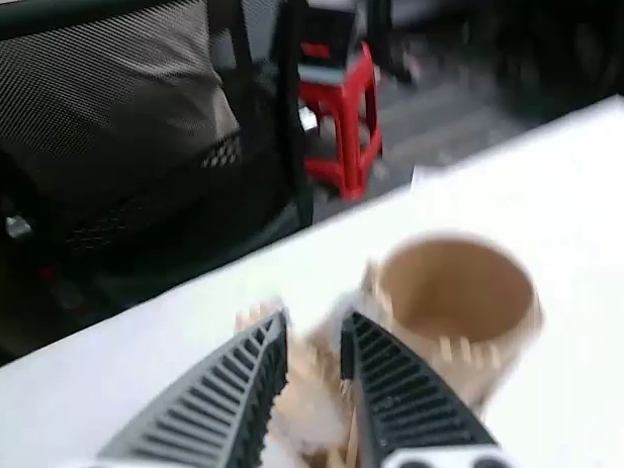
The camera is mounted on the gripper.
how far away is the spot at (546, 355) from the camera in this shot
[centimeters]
The spot at (546, 355) sits about 34.8cm away.

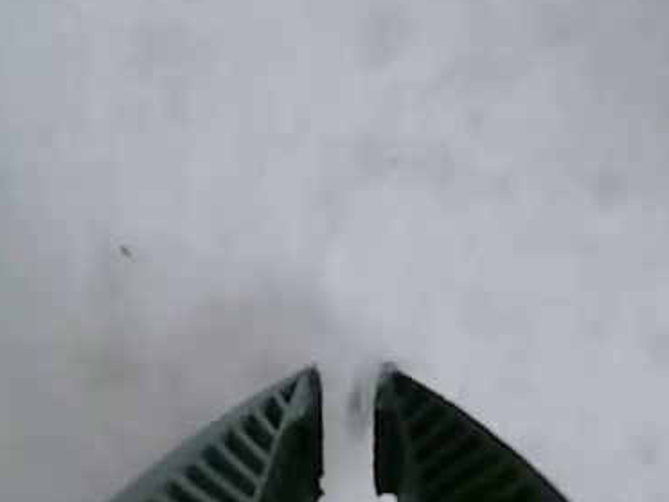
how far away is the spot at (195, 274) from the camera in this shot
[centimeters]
The spot at (195, 274) sits about 14.3cm away.

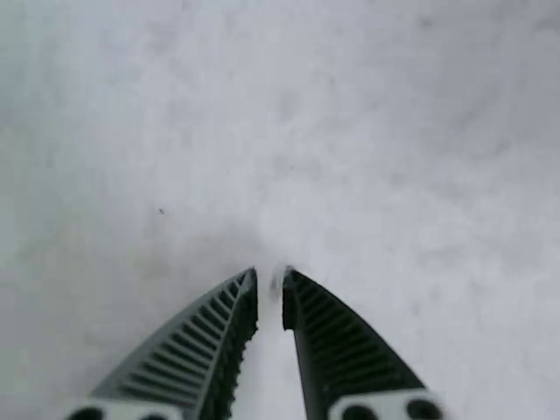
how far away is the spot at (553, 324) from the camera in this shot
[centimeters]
The spot at (553, 324) sits about 13.3cm away.

